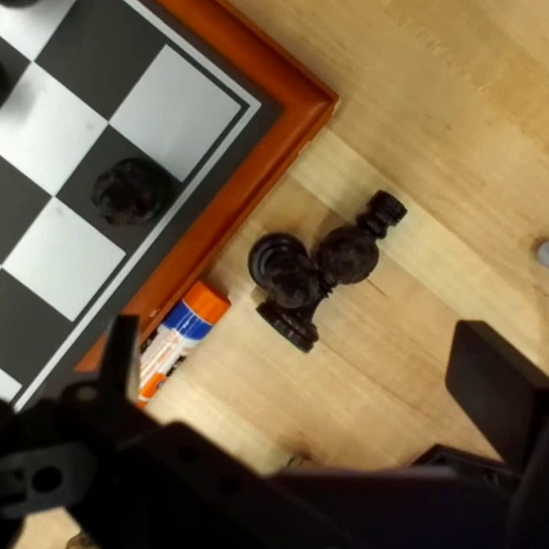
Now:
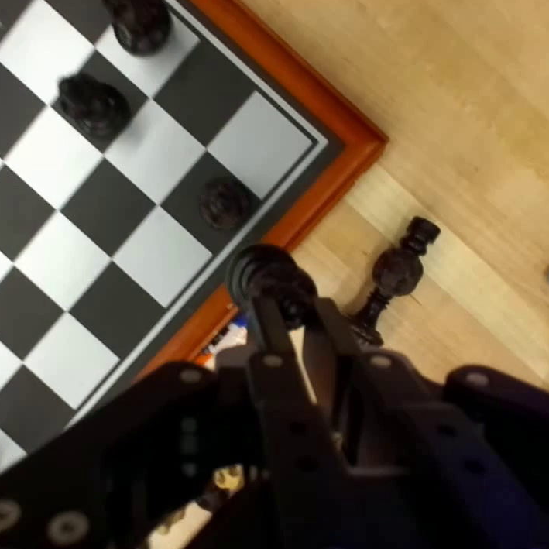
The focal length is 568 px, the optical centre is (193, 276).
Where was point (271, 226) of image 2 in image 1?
[197, 213]
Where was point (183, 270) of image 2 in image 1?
[91, 274]
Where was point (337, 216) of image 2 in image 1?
[279, 194]
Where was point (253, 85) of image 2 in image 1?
[162, 37]
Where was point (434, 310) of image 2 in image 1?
[400, 301]
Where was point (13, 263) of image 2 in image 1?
out of view
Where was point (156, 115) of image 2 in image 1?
[41, 83]
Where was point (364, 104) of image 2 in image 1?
[305, 53]
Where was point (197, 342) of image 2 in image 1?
hidden
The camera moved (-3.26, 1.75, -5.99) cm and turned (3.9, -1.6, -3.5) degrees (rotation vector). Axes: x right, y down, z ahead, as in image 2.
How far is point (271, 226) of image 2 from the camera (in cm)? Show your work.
Match in image 1: (197, 213)
Lens distortion: small
Corrected for the turn = (197, 213) rotated by (-3.9, 1.6, 3.5) degrees = (215, 253)
Shift in x = 215 − 271 = -56 px
Pixels from centre = 215 − 193 = 22 px
Depth = (focal length × move right − pixels from centre × move ahead) ÷ shift = (568 × (-3.26) − 22 × (-5.99)) ÷ (-56) = (-1851.68 − (-131.78)) ÷ (-56) = -1719.9 ÷ (-56) = 30.7 cm
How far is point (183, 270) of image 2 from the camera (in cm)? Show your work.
Match in image 1: (91, 274)
Lens distortion: small
Corrected for the turn = (91, 274) rotated by (-3.9, 1.6, 3.5) degrees = (106, 307)
Shift in x = 106 − 183 = -77 px
Pixels from centre = 106 − 193 = -87 px
Depth = (focal length × move right − pixels from centre × move ahead) ÷ shift = (568 × (-3.26) − (-87) × (-5.99)) ÷ (-77) = (-1851.68 − 521.13) ÷ (-77) = -2372.81 ÷ (-77) = 30.8 cm
